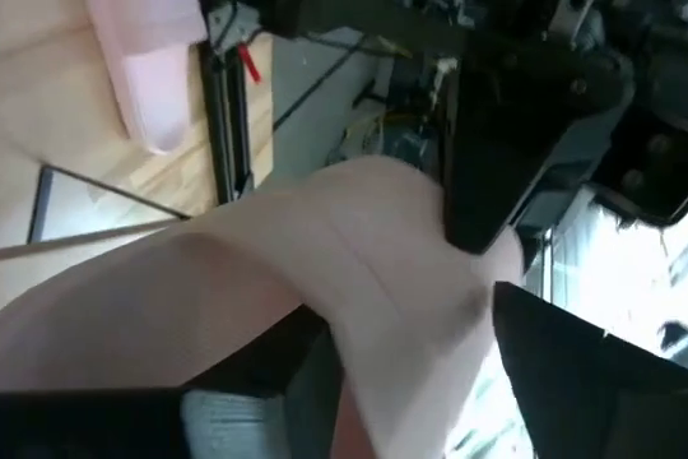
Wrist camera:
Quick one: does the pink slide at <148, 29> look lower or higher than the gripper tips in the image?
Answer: higher
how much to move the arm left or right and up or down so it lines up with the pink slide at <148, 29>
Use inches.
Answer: 8.8 in left, then 3.5 in up
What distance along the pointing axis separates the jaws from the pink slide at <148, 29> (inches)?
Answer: 12.0 in
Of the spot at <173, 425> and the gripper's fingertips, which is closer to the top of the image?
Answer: the gripper's fingertips
